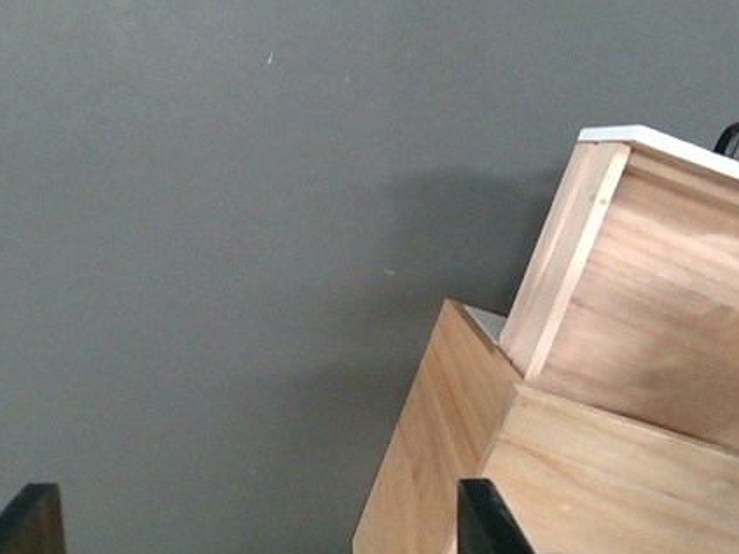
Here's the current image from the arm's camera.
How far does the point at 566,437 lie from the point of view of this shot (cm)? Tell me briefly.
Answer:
About 41.2 centimetres from the camera.
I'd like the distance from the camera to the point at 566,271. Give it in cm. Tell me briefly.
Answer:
I'd say 42.7 centimetres.
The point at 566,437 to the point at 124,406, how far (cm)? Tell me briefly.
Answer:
The distance is about 39.4 centimetres.
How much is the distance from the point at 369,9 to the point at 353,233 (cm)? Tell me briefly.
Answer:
Approximately 18.4 centimetres.
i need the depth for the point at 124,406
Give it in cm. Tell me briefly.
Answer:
That's 60.7 centimetres.
